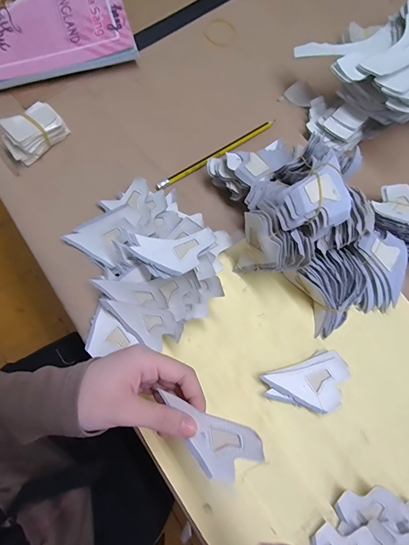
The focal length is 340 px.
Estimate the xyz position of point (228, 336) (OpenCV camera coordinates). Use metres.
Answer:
(0.026, 0.069, 0.372)

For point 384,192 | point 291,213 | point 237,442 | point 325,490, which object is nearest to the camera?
point 237,442

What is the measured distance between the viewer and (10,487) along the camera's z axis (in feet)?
1.178

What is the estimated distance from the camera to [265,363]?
1.186 feet

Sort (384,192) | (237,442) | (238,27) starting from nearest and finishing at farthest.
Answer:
1. (237,442)
2. (384,192)
3. (238,27)

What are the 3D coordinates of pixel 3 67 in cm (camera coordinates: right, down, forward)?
(-24.3, -24.9, 41.6)

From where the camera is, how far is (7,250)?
1.112 m

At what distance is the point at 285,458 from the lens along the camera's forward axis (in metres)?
0.341

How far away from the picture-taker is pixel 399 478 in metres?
0.334

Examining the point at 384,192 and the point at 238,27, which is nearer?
the point at 384,192

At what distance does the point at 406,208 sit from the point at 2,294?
1.152 m

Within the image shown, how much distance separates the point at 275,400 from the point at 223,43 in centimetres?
46.4

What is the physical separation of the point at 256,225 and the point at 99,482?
36.4 cm

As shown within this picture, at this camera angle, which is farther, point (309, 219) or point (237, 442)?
point (309, 219)

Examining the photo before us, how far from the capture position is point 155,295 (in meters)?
0.331

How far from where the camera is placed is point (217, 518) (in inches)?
12.64

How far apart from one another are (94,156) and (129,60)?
13.0 cm

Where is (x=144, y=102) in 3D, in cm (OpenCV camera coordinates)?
(-7.8, -22.2, 44.9)

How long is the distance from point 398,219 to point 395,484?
261 millimetres

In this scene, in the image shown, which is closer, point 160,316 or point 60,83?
point 160,316

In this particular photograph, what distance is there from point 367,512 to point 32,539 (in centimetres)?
33.0

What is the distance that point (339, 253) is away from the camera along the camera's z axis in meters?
0.350

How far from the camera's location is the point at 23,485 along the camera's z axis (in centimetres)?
36.0
